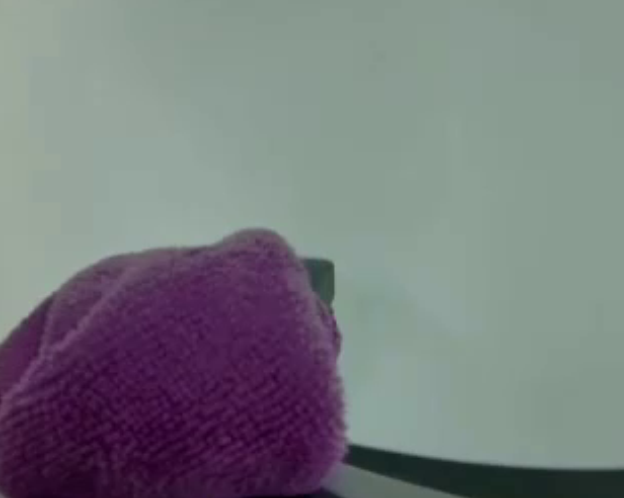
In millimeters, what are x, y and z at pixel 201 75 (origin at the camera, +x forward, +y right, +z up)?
(181, -65, 115)

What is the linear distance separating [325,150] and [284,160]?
25 mm

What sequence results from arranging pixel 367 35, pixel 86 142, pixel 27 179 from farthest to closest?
pixel 27 179 → pixel 86 142 → pixel 367 35

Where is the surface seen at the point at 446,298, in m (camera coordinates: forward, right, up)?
(0.193, 0.085, -0.029)

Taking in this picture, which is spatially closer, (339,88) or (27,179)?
(339,88)

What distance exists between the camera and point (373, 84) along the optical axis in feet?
0.547

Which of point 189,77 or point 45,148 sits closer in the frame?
point 189,77

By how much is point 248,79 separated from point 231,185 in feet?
0.221

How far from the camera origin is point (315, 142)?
0.183 m

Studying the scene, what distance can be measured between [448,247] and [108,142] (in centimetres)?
25.6

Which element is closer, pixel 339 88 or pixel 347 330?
pixel 339 88

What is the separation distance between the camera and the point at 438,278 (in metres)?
0.191

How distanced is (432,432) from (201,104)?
0.296m

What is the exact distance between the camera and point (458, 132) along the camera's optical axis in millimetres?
166

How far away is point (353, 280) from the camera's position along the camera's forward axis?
0.202m

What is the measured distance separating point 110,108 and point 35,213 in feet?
0.559

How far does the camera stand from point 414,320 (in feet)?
0.661

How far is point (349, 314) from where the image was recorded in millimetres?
210

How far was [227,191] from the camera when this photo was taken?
7.95 inches

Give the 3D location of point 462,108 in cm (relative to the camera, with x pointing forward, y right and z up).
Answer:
(16.1, 8.3, 7.5)

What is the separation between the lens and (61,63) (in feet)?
0.630

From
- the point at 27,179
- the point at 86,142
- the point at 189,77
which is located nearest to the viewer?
the point at 189,77
